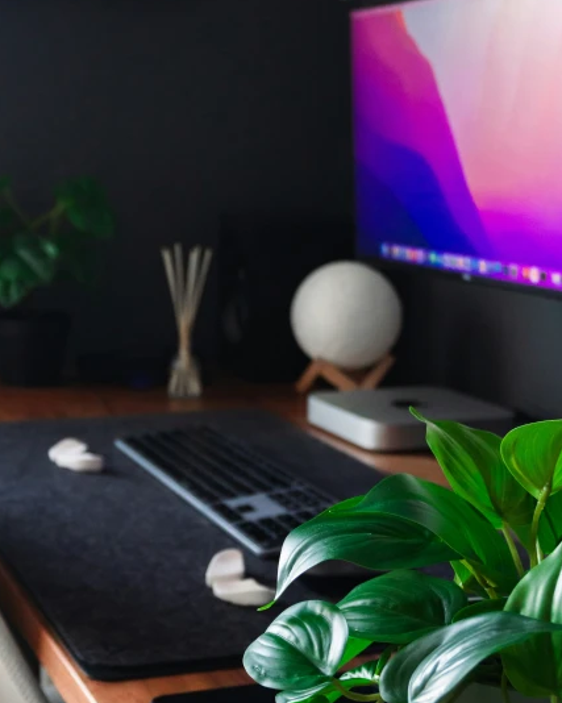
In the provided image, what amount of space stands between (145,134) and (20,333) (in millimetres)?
434

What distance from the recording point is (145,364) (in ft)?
6.72

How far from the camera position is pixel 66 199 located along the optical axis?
6.72 ft

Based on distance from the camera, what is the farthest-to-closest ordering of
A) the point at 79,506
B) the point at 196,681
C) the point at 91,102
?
the point at 91,102, the point at 79,506, the point at 196,681

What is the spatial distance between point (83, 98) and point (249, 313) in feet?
1.48

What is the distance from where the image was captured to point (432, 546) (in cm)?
55

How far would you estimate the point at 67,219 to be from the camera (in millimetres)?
2206

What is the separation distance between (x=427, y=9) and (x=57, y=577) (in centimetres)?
92

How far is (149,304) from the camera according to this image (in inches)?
89.6

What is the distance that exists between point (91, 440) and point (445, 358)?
2.25 ft

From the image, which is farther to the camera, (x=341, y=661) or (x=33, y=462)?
(x=33, y=462)

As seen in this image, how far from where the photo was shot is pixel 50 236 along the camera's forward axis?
2.07 m

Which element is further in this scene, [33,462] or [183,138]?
[183,138]

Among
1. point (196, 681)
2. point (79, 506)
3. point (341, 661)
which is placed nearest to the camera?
point (341, 661)

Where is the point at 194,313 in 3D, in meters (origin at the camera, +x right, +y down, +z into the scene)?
(-0.13, -0.06, 2.09)

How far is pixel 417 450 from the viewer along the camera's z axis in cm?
165

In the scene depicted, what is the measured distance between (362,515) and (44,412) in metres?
1.35

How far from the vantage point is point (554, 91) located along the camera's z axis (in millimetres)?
1449

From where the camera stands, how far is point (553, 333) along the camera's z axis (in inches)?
71.5

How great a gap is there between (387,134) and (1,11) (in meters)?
0.69

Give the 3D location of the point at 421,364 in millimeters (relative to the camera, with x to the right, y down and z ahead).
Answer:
(225, 20, 2205)

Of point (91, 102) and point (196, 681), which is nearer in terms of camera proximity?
point (196, 681)

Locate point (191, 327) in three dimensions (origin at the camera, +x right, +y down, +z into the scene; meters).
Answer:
(-0.14, -0.04, 2.16)
